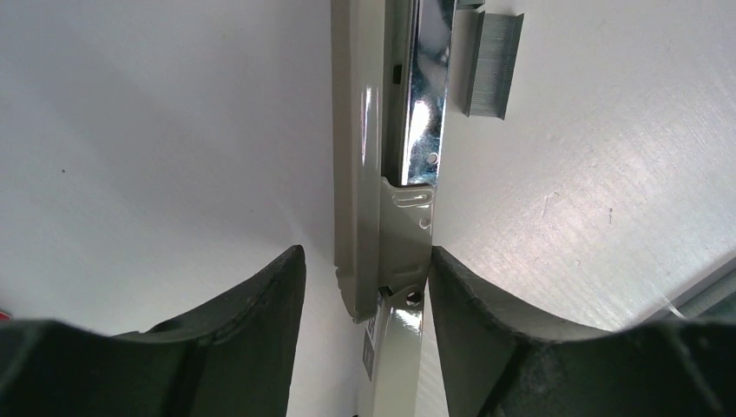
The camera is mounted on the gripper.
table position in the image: x=131, y=130
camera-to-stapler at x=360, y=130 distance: 0.11 meters
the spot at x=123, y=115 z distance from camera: 0.14 meters
